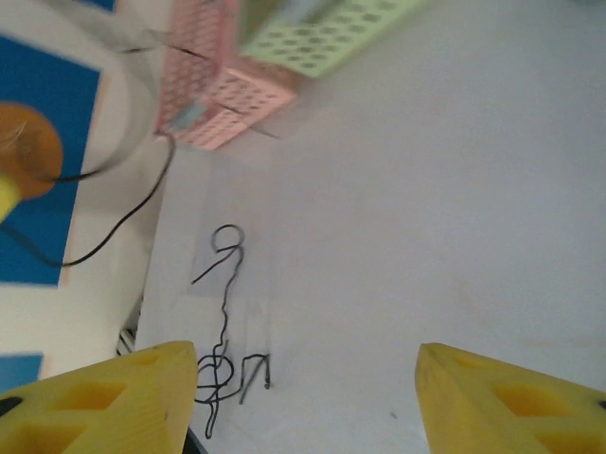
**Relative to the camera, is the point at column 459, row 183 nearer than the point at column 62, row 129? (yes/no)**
yes

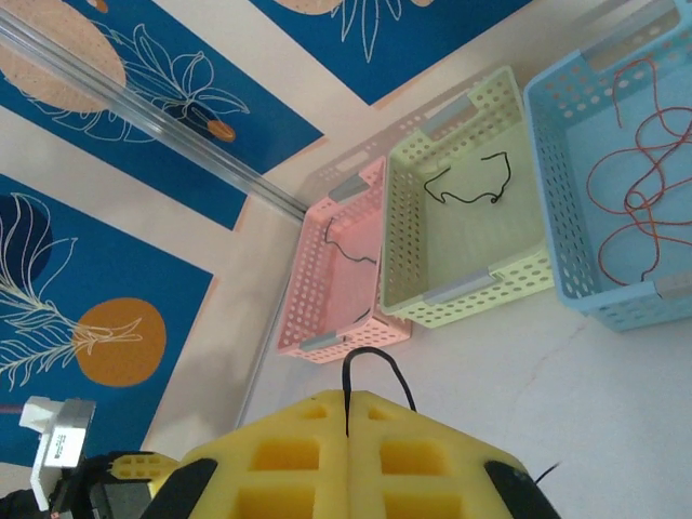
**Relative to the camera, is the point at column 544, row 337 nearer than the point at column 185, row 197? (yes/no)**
yes

